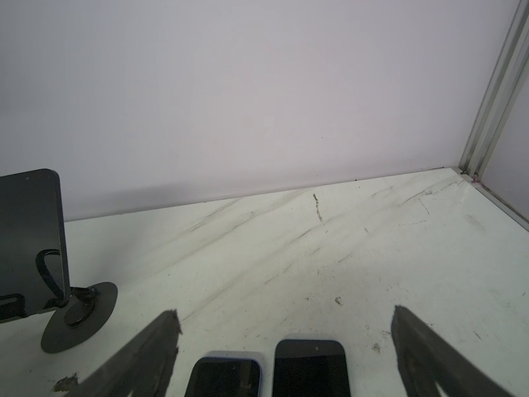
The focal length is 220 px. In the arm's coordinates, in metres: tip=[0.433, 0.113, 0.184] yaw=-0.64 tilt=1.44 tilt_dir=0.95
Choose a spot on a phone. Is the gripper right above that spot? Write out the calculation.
Phone: pixel (26, 225)
Where the gripper would land: below the picture
Offset right in the picture: about -0.287 m
Offset up in the picture: about 0.137 m
Picture right, in the arm's axes = (cos(yaw), sin(yaw)) = (cos(-0.64), sin(-0.64)) = (0.802, -0.597)
Picture up, in the arm's axes = (-sin(yaw), cos(yaw)) = (0.597, 0.802)
Move = offset right * picture right + offset up * picture up = -0.287 * (0.802, -0.597) + 0.137 * (0.597, 0.802) = (-0.148, 0.281) m
Goal = tip + move = (0.433, 0.113) + (-0.148, 0.281) = (0.285, 0.394) m
Distance to move = sqrt((-0.148)^2 + 0.281^2) = 0.318 m
Lined up (within 0.02 m)? 0.318 >= 0.02, so no
